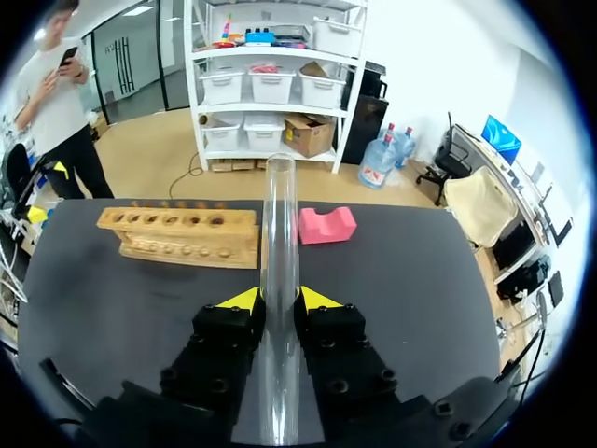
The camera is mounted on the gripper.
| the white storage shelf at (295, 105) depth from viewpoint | 47 in. |
